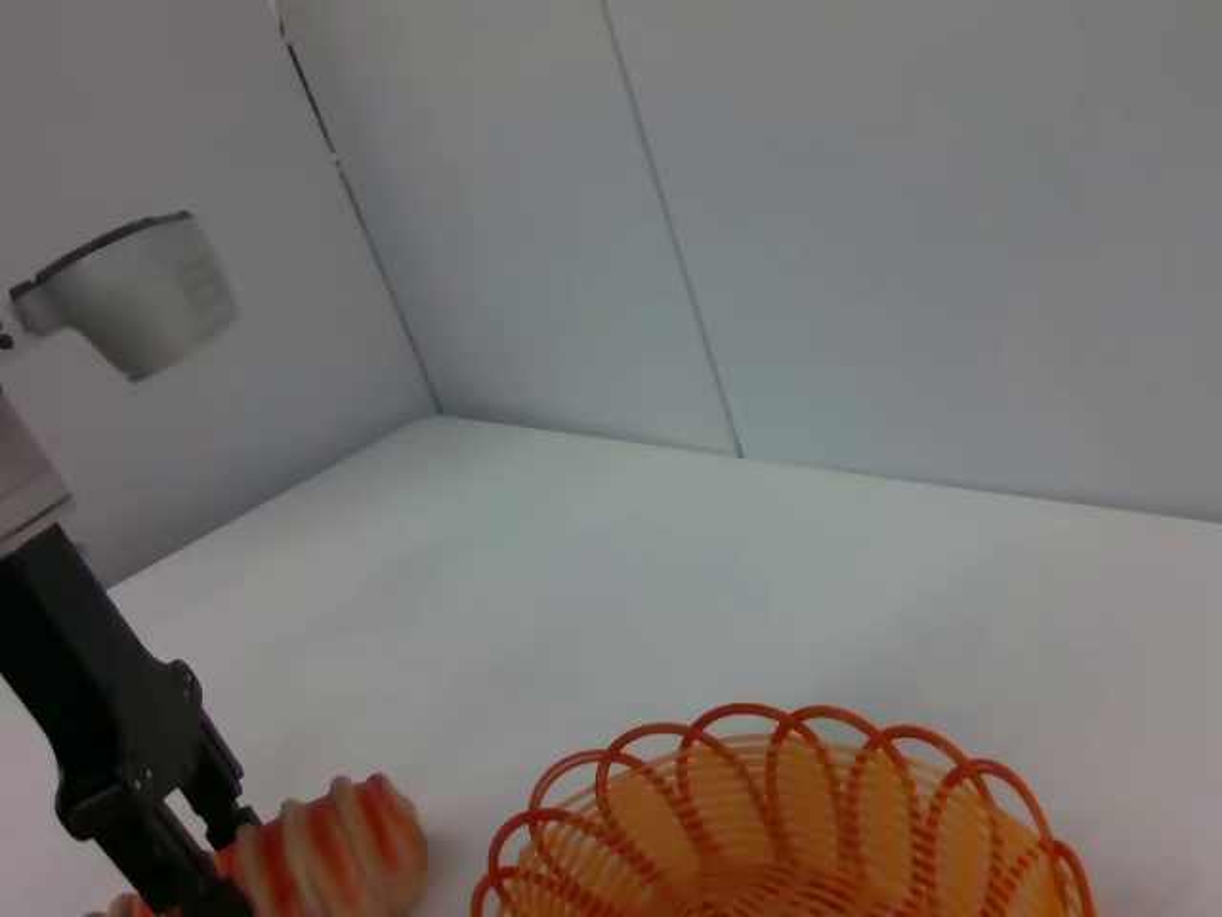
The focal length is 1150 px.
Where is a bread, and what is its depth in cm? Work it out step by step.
Pixel: (335, 851)
Endpoints: (233, 845), (426, 845)
Apparent size = 426 - 233 = 193 px
True size ≈ 6.9 cm
Distance from the camera = focal length · true size / apparent size = 1150 · 6.9 / 193 = 41.1 cm
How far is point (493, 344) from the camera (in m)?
0.898
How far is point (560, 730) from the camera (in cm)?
49.8
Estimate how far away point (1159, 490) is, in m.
0.493
